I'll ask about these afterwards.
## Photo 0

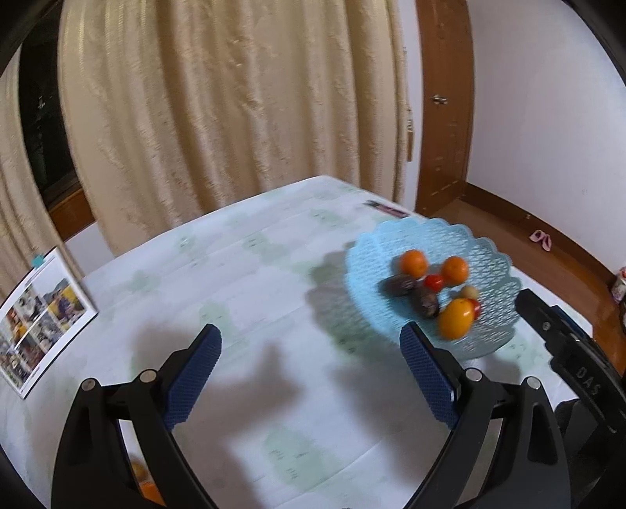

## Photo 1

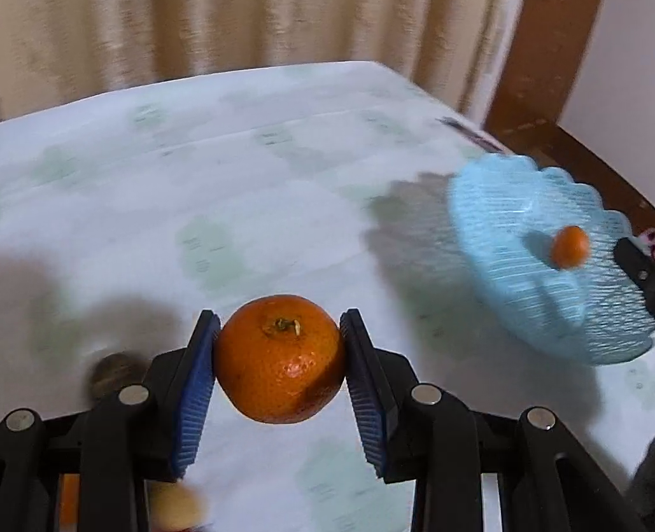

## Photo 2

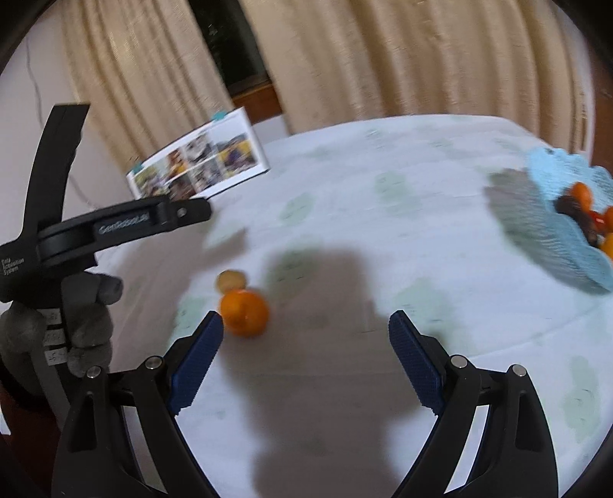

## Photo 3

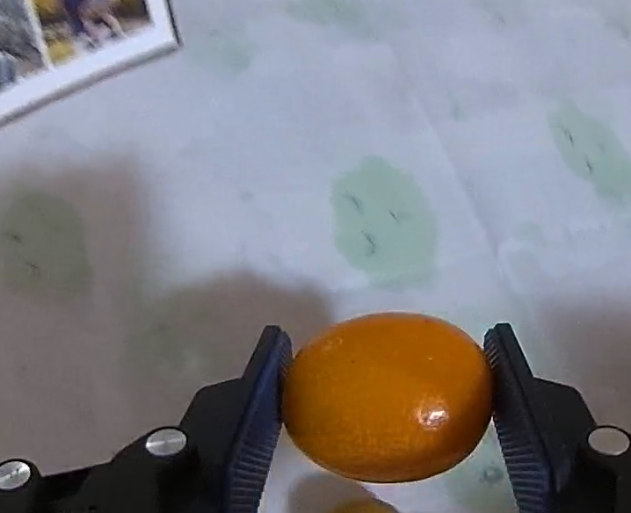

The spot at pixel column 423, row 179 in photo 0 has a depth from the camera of 1484 millimetres.
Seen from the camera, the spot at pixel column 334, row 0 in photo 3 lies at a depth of 341 millimetres.
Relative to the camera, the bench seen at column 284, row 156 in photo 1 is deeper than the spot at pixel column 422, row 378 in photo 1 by 127 millimetres.
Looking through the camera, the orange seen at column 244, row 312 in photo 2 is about 162 millimetres away.
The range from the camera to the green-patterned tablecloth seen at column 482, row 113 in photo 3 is 271 millimetres.
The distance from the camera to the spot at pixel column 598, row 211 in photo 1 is 318 millimetres.
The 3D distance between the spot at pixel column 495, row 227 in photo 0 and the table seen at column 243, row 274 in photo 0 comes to 2226 millimetres.
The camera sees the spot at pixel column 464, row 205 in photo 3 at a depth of 235 millimetres.
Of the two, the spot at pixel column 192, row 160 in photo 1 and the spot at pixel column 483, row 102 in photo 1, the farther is the spot at pixel column 483, row 102 in photo 1.
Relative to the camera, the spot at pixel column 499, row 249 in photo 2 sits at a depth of 153 millimetres.
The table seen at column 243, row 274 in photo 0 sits 342 millimetres from the camera.
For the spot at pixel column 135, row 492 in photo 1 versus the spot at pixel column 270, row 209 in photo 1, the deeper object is the spot at pixel column 270, row 209 in photo 1.
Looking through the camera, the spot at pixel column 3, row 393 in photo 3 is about 185 millimetres away.
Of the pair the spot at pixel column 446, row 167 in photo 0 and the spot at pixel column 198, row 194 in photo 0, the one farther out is the spot at pixel column 446, row 167 in photo 0.
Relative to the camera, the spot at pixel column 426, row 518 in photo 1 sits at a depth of 50 millimetres.
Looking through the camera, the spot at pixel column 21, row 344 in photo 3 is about 198 millimetres away.
